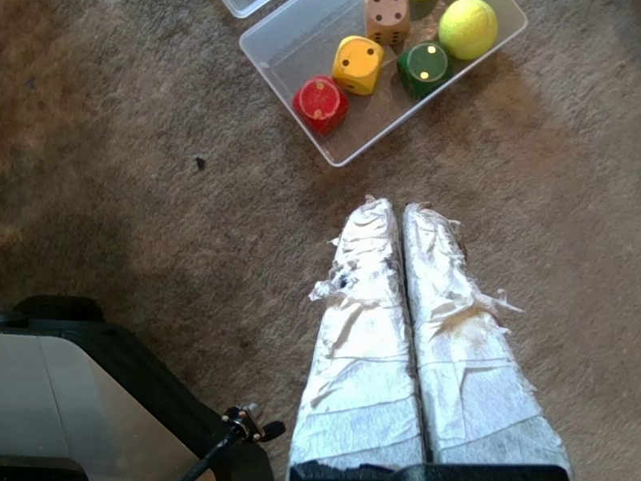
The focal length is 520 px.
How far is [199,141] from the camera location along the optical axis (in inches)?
25.54

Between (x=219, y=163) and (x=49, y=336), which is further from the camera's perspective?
(x=219, y=163)

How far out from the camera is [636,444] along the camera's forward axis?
609 millimetres

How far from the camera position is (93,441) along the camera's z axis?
395 millimetres

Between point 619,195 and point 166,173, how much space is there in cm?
55.8

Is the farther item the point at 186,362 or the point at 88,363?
the point at 186,362

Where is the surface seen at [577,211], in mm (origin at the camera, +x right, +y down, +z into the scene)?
(314, -35, 612)

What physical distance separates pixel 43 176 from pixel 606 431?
0.767 m

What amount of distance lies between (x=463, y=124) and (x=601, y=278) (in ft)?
0.834

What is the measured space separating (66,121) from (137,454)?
445 millimetres

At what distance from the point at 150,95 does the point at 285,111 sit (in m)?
0.168

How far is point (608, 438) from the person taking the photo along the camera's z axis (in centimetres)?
61.1

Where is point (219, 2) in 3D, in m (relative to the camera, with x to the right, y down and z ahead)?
(-0.124, -0.294, 0.651)

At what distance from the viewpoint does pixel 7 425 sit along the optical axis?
401 millimetres

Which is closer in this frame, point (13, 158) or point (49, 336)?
point (49, 336)

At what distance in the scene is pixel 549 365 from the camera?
2.013 feet

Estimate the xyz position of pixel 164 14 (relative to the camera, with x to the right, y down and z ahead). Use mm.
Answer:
(-192, -279, 655)

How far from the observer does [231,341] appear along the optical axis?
640 millimetres

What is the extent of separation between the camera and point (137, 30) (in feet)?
2.158

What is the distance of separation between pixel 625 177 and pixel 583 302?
0.529 feet

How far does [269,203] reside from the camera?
25.19 inches
